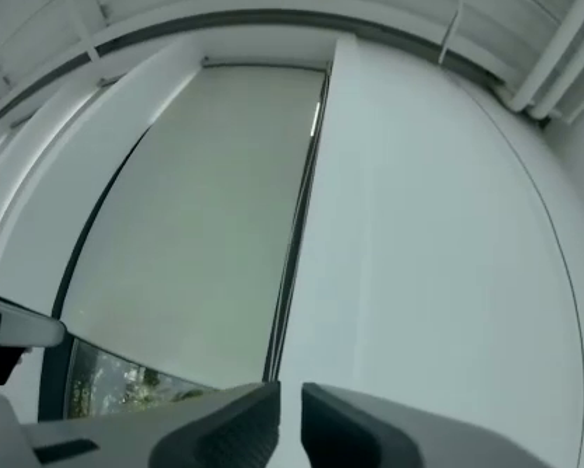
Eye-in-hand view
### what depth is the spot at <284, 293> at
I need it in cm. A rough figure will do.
50 cm

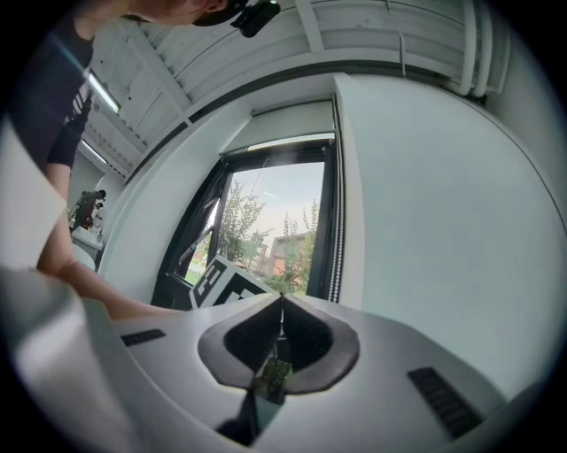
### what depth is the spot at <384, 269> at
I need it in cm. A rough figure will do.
8 cm

